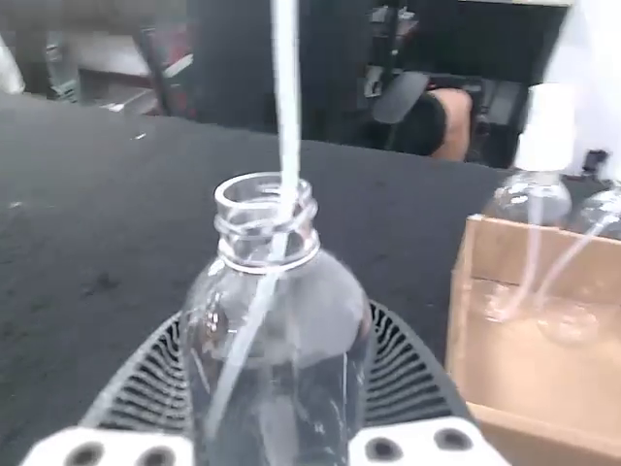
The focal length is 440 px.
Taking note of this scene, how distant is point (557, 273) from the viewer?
277mm

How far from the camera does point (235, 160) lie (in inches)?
16.33

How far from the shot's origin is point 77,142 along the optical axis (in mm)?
452

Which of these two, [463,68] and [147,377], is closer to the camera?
[147,377]

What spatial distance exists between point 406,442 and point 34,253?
0.339 metres

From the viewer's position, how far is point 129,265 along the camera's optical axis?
31.8cm

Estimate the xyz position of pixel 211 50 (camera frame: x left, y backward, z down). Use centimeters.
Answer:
(15.0, -70.8, -28.4)

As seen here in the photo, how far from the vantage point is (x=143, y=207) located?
36.7cm

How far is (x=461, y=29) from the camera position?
5.047 ft

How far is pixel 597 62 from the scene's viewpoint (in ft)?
4.599

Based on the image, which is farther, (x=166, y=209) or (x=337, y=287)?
(x=166, y=209)

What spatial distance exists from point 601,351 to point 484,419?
0.434 ft

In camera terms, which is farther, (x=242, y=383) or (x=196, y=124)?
(x=196, y=124)

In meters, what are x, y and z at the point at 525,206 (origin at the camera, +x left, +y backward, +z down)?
(-0.127, -0.255, -0.013)

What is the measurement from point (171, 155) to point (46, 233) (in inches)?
5.11

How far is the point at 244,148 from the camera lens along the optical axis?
0.430 m

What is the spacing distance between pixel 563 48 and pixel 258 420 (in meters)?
1.772

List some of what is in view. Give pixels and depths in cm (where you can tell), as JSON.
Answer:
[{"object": "dip tube", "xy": [283, 87]}, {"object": "bottle", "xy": [273, 321], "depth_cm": 9.1}]
